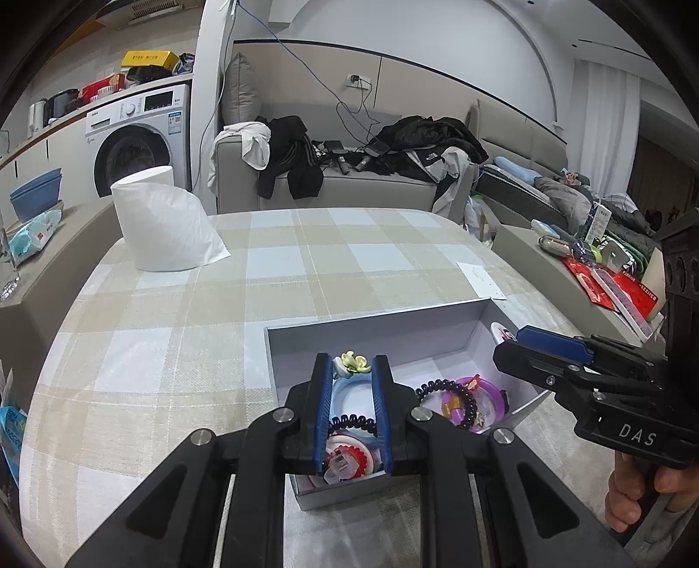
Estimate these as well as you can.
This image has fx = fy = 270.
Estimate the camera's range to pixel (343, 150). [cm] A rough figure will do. Around 114 centimetres
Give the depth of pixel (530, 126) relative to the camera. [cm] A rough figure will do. Around 176 centimetres
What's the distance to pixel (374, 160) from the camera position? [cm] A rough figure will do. Around 121 centimetres
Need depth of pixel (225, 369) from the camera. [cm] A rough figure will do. Around 19 centimetres
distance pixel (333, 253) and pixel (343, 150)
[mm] Around 1011 millimetres
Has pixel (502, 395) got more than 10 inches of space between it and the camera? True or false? False
